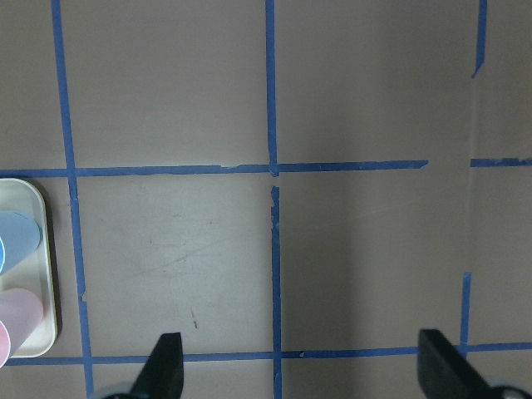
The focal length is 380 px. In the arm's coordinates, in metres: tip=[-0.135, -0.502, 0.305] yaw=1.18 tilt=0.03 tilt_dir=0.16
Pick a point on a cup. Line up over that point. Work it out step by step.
Cup: pixel (19, 229)
Spot straight below the gripper: (274, 214)
Offset right in the image ~ -0.286 m
Offset up in the image ~ -0.006 m
Image right, in the arm's axes = (cos(yaw), sin(yaw)) = (cos(1.18), sin(1.18)) = (0.381, 0.925)
Image up, in the arm's axes = (-sin(yaw), cos(yaw)) = (-0.925, 0.381)
Move = offset right * image right + offset up * image up = -0.286 * (0.381, 0.925) + (-0.006) * (-0.925, 0.381) = (-0.103, -0.267) m
Target = tip + move = (-0.135, -0.502) + (-0.103, -0.267) = (-0.238, -0.769) m
Length of the move = sqrt((-0.103)**2 + (-0.267)**2) = 0.286 m
Lined up before the move (within 0.02 m)? 0.286 >= 0.02, so no
